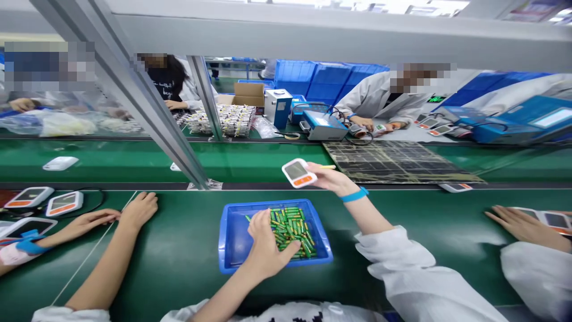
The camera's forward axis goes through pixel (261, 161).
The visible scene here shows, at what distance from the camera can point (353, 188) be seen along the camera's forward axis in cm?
31.8

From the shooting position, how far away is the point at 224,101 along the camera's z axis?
1.428 metres

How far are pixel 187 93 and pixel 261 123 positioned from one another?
0.571 m

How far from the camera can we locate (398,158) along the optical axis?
66.4cm

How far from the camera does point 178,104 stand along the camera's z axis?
866 millimetres

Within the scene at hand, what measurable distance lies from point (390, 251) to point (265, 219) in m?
0.253

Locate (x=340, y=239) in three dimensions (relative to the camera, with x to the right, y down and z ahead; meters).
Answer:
(0.249, 0.326, 0.444)

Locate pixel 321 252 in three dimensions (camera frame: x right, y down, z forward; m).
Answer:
(0.150, 0.302, 0.354)

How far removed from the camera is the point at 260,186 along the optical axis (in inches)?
20.30

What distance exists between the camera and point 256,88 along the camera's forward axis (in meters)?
1.365

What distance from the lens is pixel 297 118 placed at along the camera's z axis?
0.871 metres

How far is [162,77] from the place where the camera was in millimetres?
821

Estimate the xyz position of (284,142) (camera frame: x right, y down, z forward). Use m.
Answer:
(0.124, -0.139, 0.753)

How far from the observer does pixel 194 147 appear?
84.1 centimetres

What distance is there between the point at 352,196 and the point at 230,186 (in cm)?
37.1
